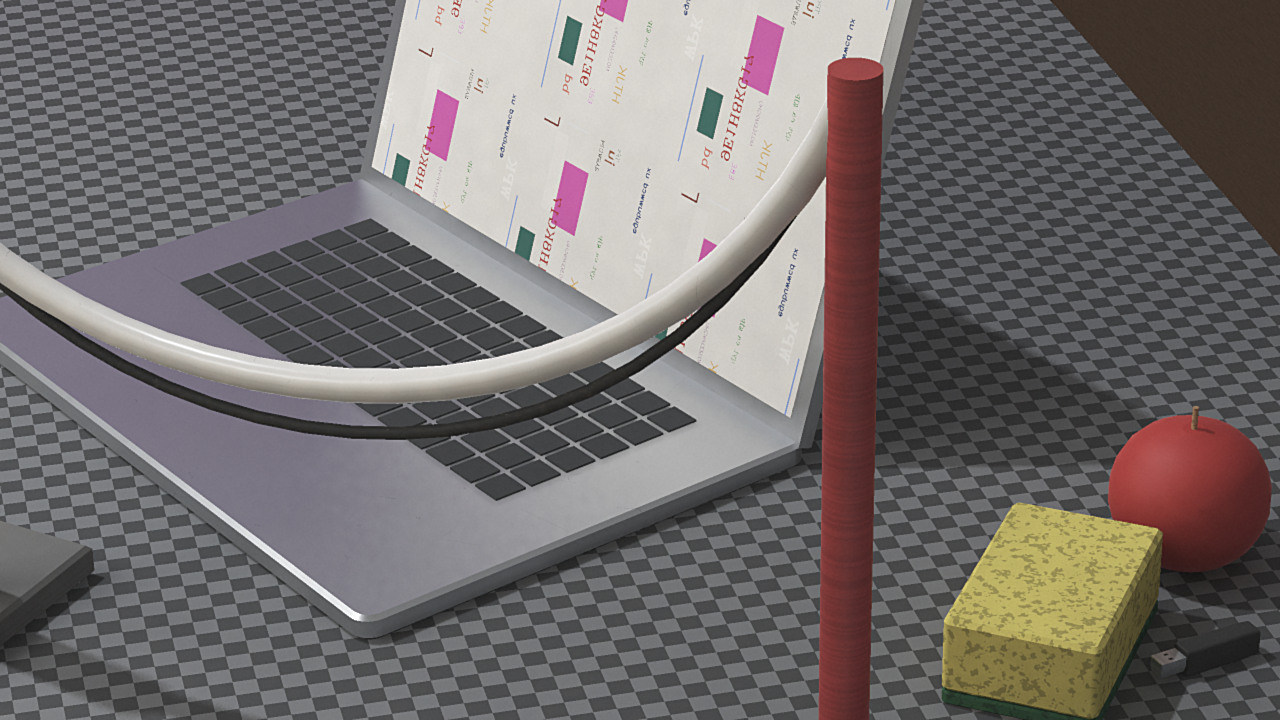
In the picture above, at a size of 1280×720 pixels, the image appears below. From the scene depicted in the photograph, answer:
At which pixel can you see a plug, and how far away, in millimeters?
(1208, 650), 1437 millimeters

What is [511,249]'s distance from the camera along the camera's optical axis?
1.737 m

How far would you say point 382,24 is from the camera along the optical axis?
2.036m

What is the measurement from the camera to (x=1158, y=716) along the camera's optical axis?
141.6 cm

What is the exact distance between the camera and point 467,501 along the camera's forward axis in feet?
5.069

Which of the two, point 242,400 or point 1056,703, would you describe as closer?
point 1056,703

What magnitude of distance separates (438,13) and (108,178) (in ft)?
0.696

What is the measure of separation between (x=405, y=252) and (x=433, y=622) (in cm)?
31.7

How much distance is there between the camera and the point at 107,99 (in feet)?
6.396

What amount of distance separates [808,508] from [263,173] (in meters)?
0.439

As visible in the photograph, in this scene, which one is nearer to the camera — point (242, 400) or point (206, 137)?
point (242, 400)

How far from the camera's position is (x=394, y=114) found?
180.6 cm

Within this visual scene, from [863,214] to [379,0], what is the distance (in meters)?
0.936

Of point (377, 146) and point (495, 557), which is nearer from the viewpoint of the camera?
point (495, 557)

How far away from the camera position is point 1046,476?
5.187 ft

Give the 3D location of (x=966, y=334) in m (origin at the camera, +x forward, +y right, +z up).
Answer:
(1.699, 0.156, 0.012)

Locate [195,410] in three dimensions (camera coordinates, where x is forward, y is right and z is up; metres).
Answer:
(1.619, -0.202, -0.023)

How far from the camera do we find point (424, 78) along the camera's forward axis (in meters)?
1.786
